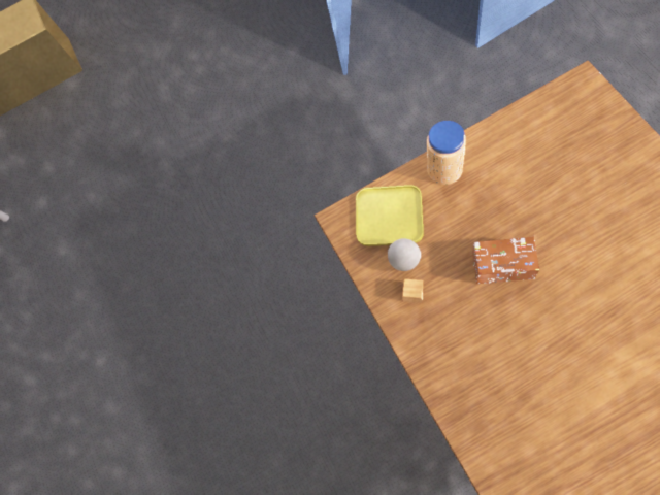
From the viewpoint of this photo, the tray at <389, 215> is 128cm away.
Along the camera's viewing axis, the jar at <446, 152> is 116cm out.
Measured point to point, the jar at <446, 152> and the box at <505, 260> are 25cm apart.
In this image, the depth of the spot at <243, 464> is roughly 174cm.
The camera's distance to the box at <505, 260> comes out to 114cm.
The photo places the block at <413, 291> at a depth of 118cm.
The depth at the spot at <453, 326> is 118cm.
